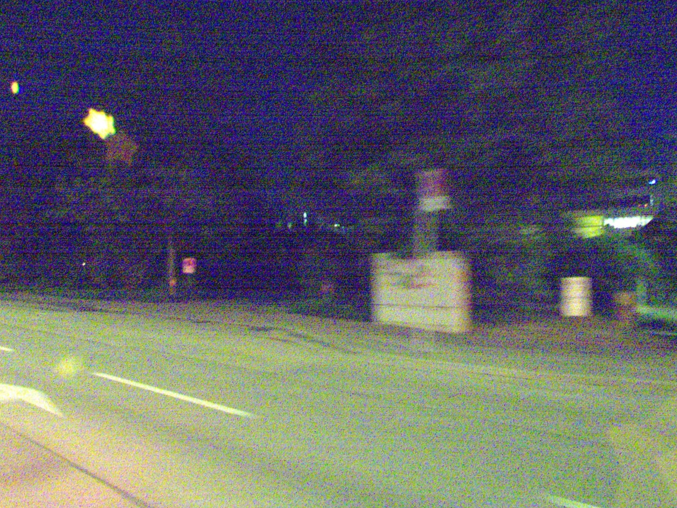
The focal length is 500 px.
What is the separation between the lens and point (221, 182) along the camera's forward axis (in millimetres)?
20209

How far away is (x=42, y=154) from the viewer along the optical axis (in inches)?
1033

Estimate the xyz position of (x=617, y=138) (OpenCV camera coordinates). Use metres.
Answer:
(6.17, -2.49, 11.40)

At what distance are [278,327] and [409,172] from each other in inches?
184

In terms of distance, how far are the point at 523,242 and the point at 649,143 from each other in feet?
12.1

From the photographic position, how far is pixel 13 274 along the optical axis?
90.5 feet

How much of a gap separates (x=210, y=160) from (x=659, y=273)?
19349 millimetres

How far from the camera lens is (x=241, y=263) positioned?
2797 cm

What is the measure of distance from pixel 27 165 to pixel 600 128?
27.2m

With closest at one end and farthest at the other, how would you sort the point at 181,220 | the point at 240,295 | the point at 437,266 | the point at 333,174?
the point at 437,266 → the point at 333,174 → the point at 181,220 → the point at 240,295

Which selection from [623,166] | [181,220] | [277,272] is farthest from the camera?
[277,272]

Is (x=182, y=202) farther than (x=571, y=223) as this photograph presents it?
Yes

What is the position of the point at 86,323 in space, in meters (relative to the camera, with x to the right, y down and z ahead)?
(-6.64, 1.80, 12.79)

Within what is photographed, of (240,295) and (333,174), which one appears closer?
(333,174)

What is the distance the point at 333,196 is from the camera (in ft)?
48.8

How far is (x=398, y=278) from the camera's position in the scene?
1170cm

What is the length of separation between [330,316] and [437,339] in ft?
12.3

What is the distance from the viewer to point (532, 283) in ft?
38.5

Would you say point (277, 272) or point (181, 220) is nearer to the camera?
point (181, 220)

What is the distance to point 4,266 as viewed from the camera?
1100 inches

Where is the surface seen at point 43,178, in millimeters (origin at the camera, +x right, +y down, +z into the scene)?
(-14484, -3636, 23697)

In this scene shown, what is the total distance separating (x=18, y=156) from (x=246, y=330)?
2157 centimetres

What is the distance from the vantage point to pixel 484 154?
388 inches
